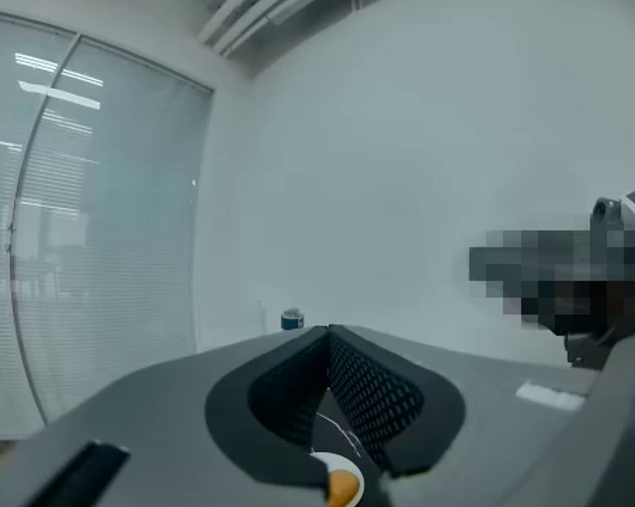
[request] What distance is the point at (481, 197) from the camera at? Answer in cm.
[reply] about 56.4 centimetres
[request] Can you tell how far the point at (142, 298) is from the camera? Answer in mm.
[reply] about 1107 millimetres
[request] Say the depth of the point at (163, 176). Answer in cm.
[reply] about 114.3 centimetres
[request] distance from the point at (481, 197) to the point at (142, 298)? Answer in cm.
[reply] about 174.6 centimetres
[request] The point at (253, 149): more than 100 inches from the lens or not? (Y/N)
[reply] N
